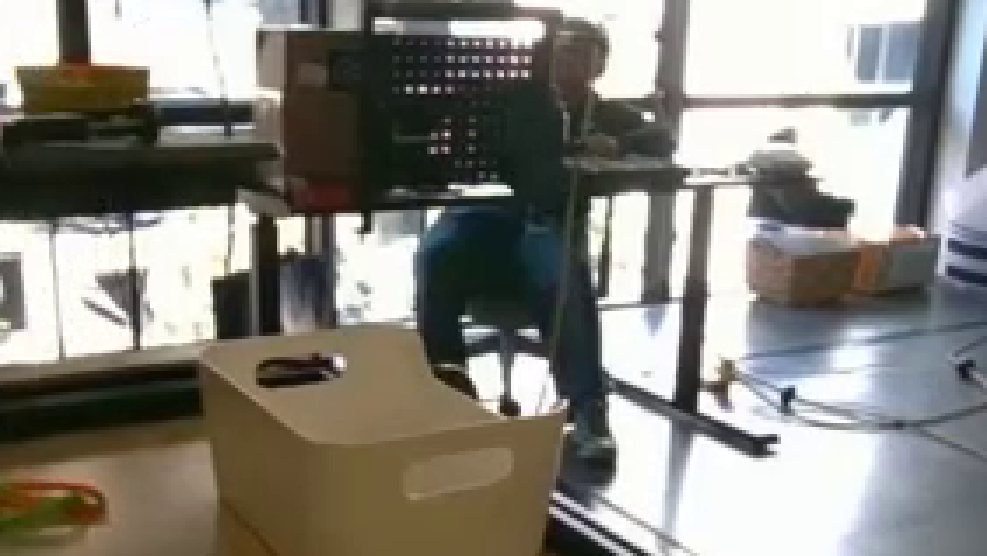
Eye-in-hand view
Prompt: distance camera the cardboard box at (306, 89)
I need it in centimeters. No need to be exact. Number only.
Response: 240

